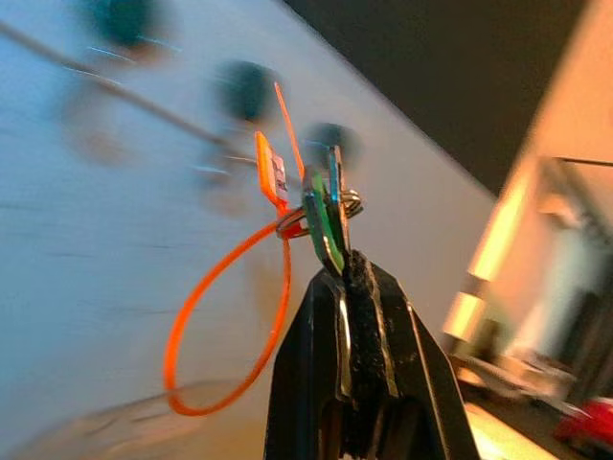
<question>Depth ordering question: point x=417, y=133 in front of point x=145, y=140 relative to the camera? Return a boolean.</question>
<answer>false</answer>
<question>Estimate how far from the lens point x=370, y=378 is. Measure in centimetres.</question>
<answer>~7.1 cm</answer>
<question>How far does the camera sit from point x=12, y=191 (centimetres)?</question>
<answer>~12.7 cm</answer>
